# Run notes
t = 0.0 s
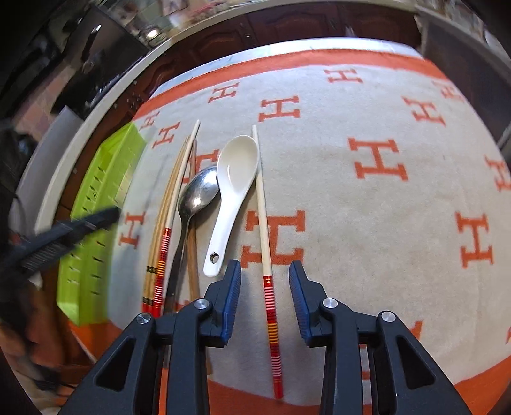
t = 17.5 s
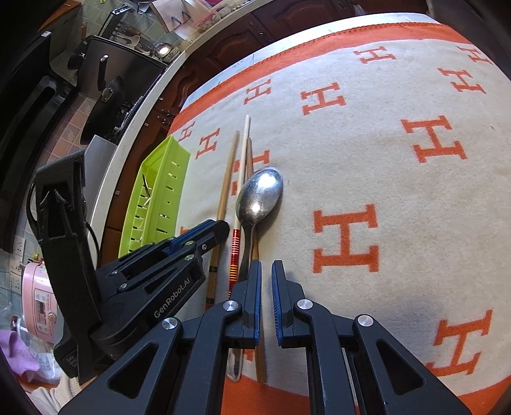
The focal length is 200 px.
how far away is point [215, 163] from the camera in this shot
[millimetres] 238
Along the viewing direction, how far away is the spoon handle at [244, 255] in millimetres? 164
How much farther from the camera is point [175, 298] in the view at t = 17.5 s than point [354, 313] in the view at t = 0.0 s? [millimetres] 22
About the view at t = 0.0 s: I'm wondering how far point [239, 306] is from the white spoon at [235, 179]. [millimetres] 102
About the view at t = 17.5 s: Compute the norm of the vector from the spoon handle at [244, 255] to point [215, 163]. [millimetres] 134
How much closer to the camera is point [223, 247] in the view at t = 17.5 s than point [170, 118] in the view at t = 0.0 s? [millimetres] 86
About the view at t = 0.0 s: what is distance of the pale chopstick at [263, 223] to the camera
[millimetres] 144
